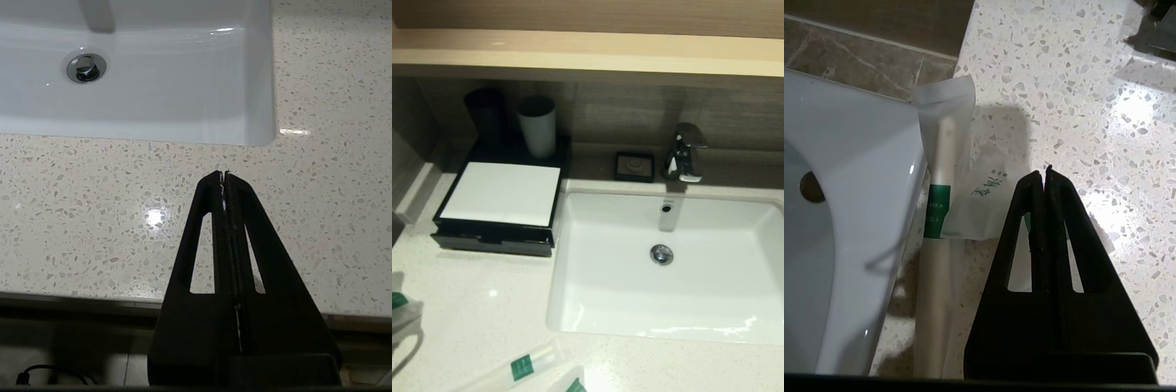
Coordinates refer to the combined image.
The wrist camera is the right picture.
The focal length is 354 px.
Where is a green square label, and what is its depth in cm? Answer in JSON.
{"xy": [939, 207], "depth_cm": 18.3}
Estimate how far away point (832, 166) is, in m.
0.455
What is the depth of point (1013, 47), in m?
0.207
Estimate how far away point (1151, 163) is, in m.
0.202
